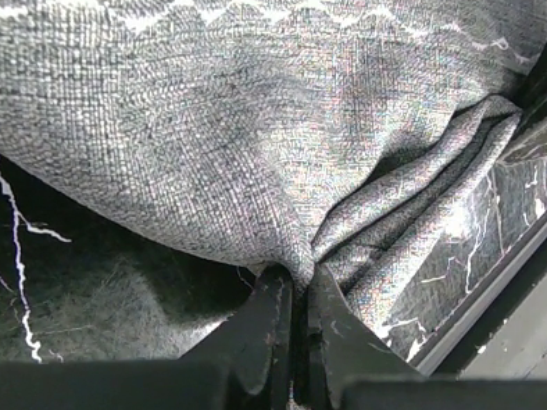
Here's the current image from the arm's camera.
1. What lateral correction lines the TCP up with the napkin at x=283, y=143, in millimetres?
5 millimeters left.
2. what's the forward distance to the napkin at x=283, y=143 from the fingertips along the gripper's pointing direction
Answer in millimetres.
12 millimeters.
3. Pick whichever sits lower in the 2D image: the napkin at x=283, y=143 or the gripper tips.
The gripper tips.
